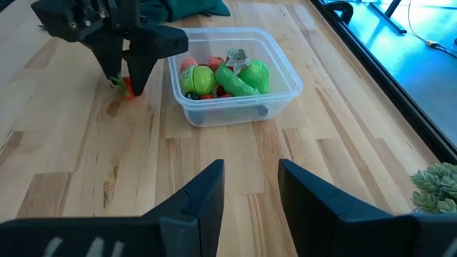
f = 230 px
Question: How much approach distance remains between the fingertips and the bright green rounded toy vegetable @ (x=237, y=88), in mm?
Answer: Roughly 237 mm ahead of the tips.

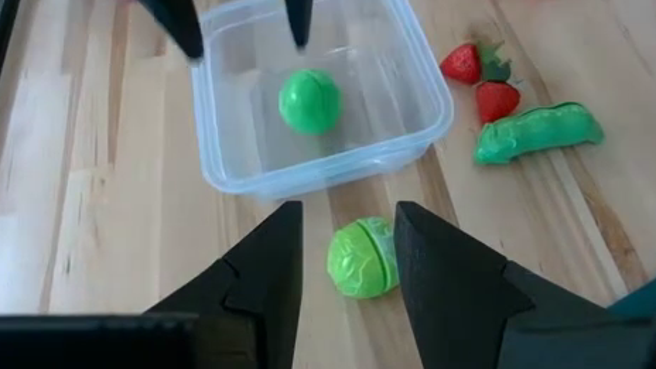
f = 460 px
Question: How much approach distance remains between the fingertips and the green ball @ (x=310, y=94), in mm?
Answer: Roughly 251 mm ahead of the tips.

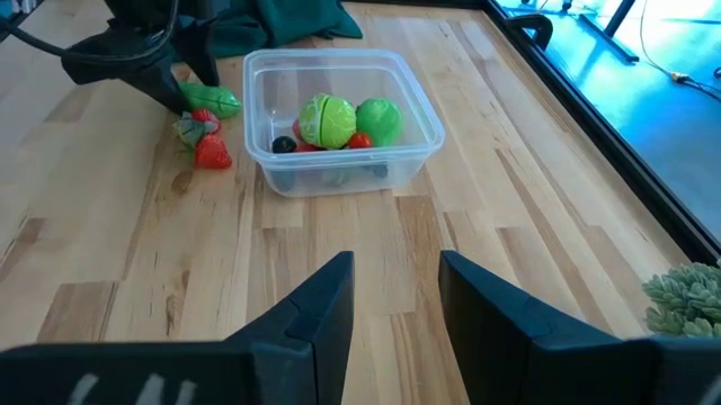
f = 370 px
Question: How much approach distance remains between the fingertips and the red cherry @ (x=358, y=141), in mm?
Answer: Roughly 257 mm ahead of the tips.

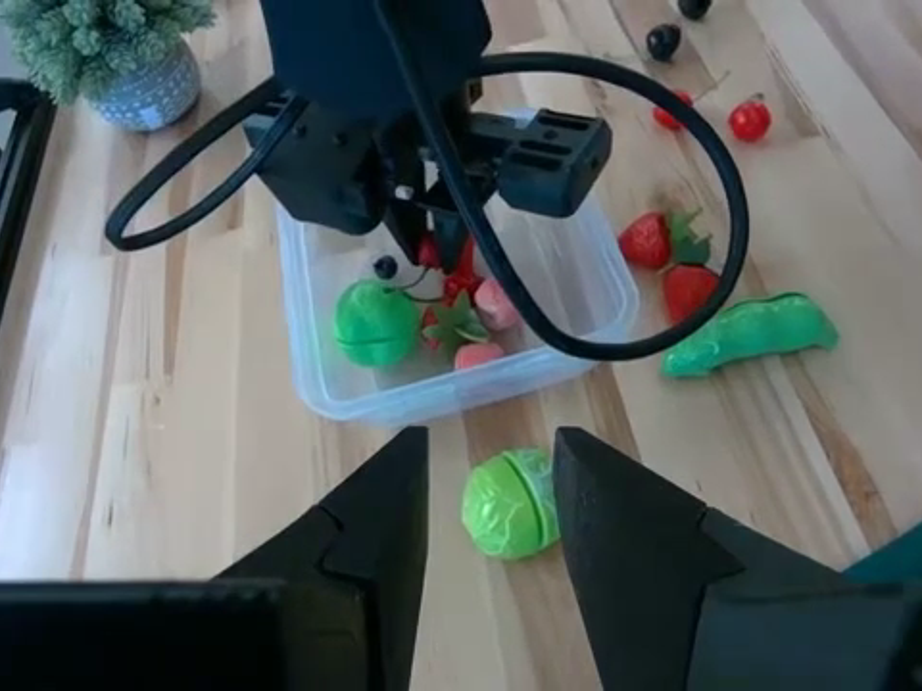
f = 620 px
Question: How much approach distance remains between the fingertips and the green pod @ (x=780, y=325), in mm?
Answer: Roughly 211 mm ahead of the tips.

